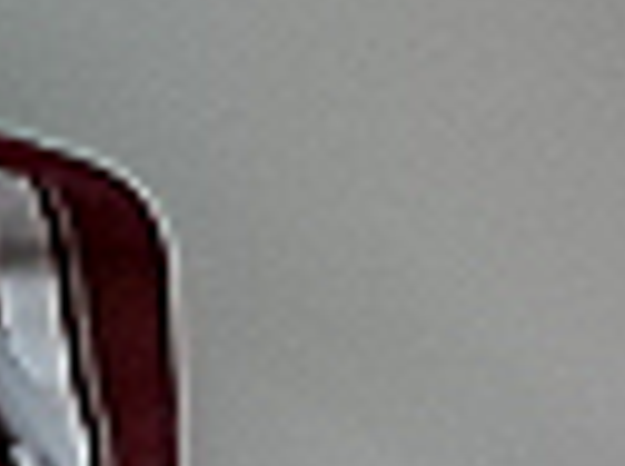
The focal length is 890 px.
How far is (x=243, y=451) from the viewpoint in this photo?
0.693ft

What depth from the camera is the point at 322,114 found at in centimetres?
23.6

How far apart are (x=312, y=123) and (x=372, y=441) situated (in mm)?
80

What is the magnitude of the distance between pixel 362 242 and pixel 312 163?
0.078 feet

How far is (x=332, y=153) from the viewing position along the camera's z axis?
0.766ft

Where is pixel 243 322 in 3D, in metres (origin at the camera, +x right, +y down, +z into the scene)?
(-0.017, 0.022, 0.220)

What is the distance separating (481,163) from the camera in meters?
0.236

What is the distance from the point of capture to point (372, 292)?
0.740 ft

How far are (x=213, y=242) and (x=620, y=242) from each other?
0.098 metres

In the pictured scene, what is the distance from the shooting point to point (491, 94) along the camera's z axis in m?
0.240

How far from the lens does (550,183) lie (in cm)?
23.7

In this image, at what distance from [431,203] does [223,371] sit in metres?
0.067

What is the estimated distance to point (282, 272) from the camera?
0.224 meters

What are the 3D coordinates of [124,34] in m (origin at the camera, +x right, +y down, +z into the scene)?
(-0.051, -0.054, 0.237)

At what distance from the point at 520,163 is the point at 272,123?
0.203ft

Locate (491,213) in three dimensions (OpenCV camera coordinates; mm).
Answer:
(42, -5, 234)

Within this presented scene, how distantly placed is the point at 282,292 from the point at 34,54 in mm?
94

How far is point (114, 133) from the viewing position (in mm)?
230
